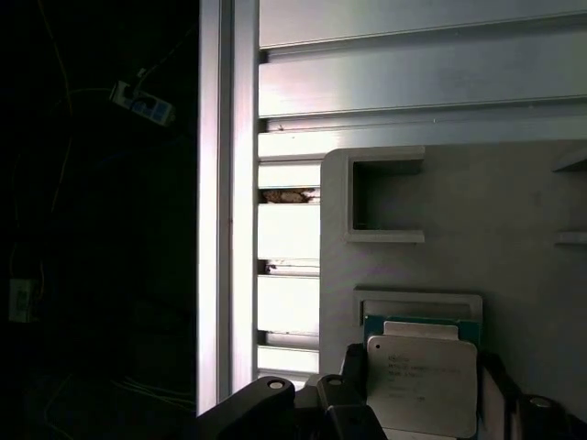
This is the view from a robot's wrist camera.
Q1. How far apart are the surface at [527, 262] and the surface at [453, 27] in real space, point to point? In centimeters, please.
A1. Just about 11.7 centimeters.

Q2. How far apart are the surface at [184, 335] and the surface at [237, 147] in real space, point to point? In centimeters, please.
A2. Just about 92.8 centimeters.

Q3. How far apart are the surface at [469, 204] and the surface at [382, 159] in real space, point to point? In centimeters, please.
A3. Just about 5.1 centimeters.

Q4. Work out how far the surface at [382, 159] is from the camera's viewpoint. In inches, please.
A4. The camera is 5.9 inches from the surface at [382, 159].

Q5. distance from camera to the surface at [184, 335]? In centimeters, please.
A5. It's 101.9 centimeters away.

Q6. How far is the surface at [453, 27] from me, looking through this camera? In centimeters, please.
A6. About 17.5 centimeters.

